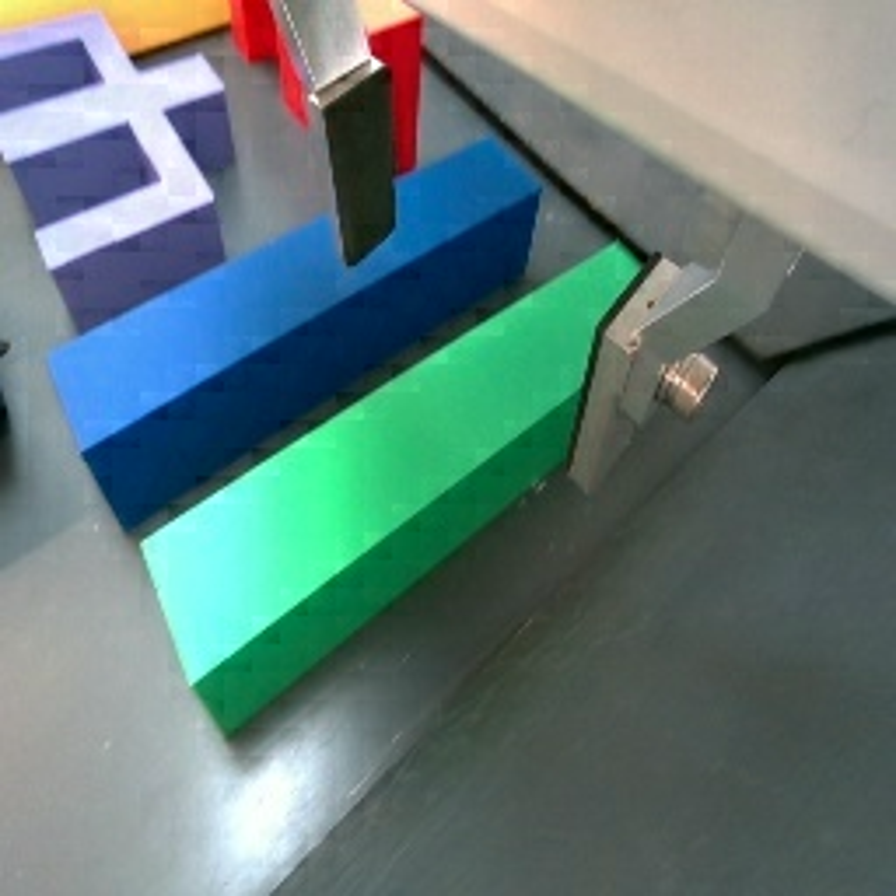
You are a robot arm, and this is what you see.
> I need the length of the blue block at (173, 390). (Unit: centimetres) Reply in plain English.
From one end to the other, the blue block at (173, 390) is roughly 19.4 cm.
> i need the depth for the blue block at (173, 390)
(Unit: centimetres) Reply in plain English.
The scene depth at the blue block at (173, 390) is 17.8 cm.
